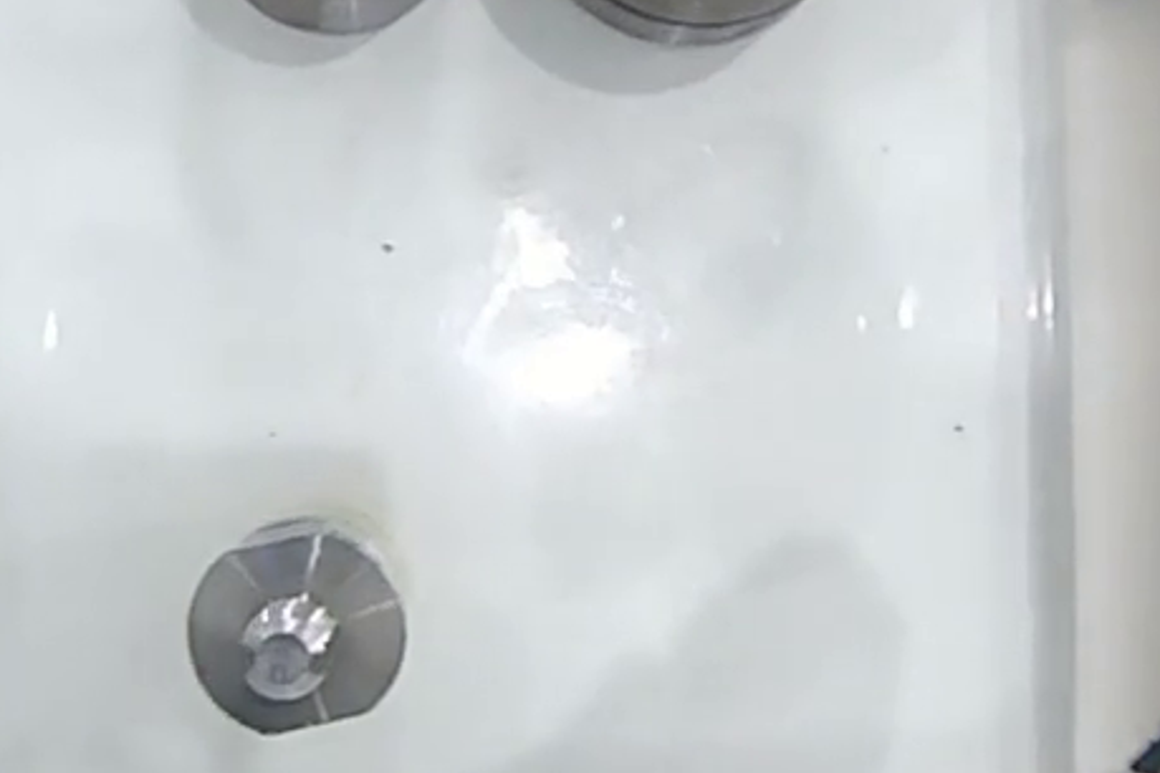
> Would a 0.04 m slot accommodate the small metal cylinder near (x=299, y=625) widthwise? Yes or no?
Yes
